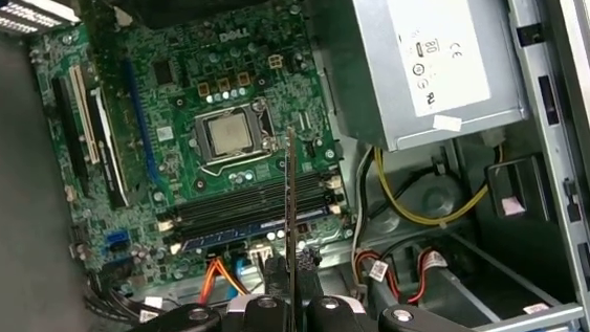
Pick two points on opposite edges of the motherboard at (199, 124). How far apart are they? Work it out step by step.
True size ≈ 24.1 cm
Endpoints: (57, 154), (322, 99)
Size in the image = √((322 − 57)² + (154 − 99)²) = 271 px
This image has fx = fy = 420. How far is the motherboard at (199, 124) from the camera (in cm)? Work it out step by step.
Distance = focal length × true size ÷ size in the image = 420 × 24.1 ÷ 271 = 37.4 cm
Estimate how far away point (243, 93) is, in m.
0.360
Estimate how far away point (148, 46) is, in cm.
36.8
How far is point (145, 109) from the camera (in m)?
0.368
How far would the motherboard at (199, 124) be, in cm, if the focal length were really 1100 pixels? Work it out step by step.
Distance = focal length × true size ÷ size in the image = 1100 × 24.1 ÷ 271 = 97.8 cm
